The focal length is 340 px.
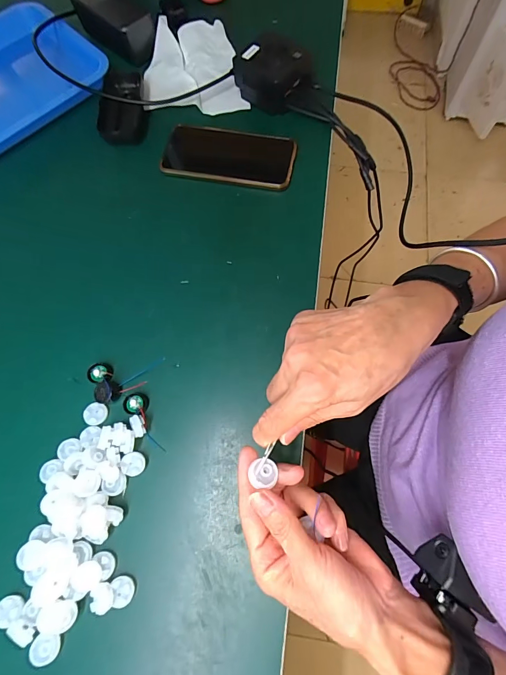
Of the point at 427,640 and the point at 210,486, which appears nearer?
the point at 427,640

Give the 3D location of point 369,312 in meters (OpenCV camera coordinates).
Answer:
(0.082, -0.018, 0.236)

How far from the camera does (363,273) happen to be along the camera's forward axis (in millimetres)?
1207

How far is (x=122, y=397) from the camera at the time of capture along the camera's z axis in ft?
1.17

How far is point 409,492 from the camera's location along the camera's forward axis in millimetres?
350

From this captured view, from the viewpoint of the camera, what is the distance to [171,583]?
12.15 inches

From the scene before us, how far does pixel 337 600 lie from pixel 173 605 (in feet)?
0.54

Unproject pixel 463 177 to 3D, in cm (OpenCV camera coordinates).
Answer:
(91.2, -69.4, 138.8)

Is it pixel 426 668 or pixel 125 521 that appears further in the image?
pixel 125 521

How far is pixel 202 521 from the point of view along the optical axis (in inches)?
12.56

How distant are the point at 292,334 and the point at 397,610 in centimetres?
19.4

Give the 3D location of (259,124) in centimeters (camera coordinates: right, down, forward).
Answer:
(1.0, -28.9, 45.1)

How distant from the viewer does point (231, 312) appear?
37.6 cm

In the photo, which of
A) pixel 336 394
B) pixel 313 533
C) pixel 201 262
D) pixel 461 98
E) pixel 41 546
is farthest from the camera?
pixel 461 98

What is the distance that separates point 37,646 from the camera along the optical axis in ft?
0.98

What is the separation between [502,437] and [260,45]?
1.665 ft

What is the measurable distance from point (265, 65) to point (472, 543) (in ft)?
1.74

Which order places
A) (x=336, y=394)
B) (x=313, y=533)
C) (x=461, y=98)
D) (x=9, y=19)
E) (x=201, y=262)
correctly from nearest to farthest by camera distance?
(x=336, y=394) → (x=313, y=533) → (x=201, y=262) → (x=9, y=19) → (x=461, y=98)

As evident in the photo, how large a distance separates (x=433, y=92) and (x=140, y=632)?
7.097 feet

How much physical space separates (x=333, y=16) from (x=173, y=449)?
46.15 inches

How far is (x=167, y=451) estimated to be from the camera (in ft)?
1.11

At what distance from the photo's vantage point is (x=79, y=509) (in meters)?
0.31

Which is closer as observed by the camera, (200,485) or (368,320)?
(368,320)
